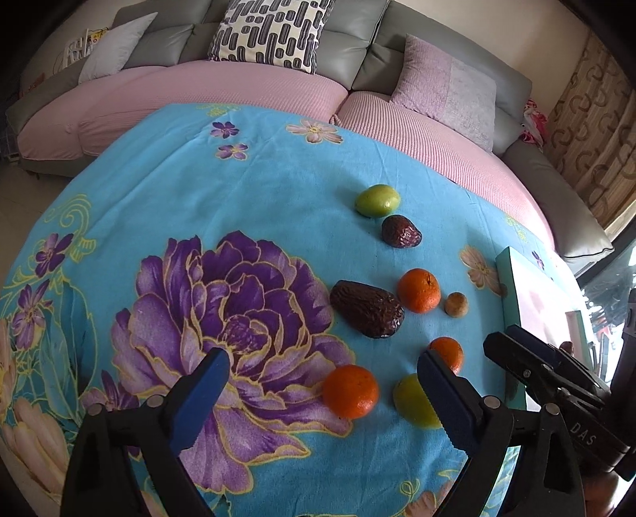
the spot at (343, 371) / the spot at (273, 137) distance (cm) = 30
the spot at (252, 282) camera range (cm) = 18
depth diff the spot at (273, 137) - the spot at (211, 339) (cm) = 14
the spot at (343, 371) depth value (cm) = 14
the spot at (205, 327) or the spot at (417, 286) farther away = spot at (417, 286)
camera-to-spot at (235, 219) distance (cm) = 20
